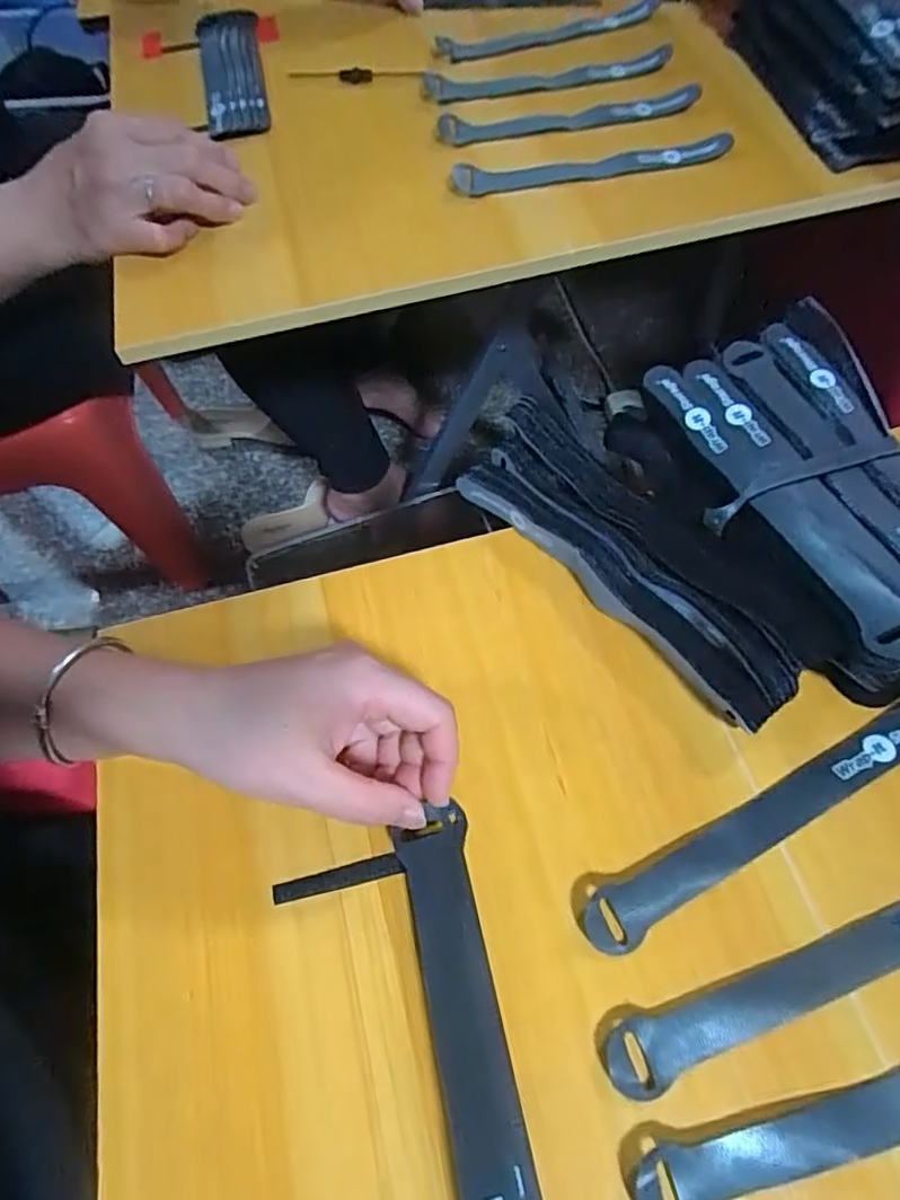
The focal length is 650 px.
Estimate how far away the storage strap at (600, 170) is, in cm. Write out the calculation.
Opposite edges: (449, 183), (731, 150)
Real size ≈ 21.3 cm
Size in pixels = √((731 - 449)² + (183 - 150)²) = 284 px
Distance = focal length · real size / size in pixels = 650 · 21.3 / 284 = 48.8 cm
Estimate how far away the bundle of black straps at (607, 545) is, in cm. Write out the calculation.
Opposite edges: (499, 441), (795, 696)
Real size ≈ 20.5 cm
Size in pixels = √((795 - 499)² + (696 - 441)²) = 391 px
Distance = focal length · real size / size in pixels = 650 · 20.5 / 391 = 34.1 cm
